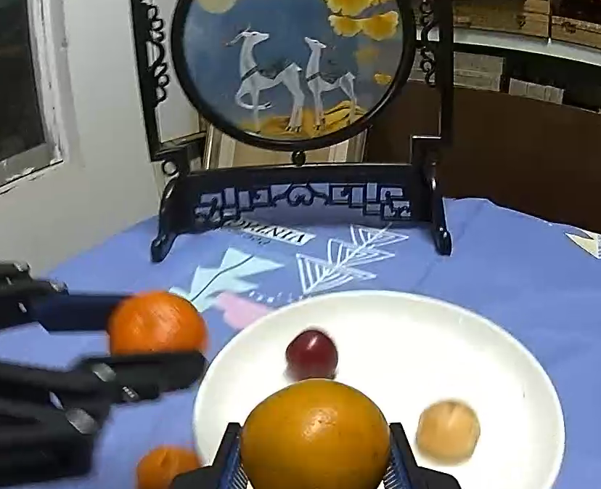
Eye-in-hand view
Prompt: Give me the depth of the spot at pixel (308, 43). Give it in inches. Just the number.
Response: 20.7

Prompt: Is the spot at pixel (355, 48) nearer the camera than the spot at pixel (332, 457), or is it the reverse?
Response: spot at pixel (332, 457)

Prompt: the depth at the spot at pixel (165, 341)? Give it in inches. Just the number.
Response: 6.6

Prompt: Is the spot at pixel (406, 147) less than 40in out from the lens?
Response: No.

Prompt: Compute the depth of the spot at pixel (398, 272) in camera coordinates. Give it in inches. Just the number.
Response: 20.0

